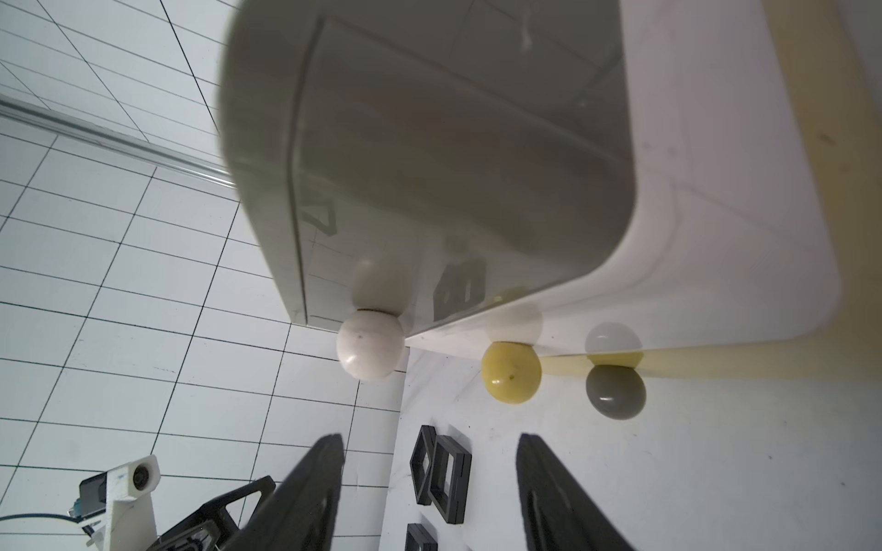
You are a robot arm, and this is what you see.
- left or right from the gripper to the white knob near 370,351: Left
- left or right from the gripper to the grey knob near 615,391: Right
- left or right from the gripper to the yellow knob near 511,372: Right
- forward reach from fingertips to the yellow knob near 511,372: 1.8 inches
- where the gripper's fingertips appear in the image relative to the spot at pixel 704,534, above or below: Above
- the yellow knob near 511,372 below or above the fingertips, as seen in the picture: Above
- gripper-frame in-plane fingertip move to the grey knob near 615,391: 3.8 inches to the right, 1.4 inches down
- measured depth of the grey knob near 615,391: 6.4 inches
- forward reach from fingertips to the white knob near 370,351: 1.3 inches
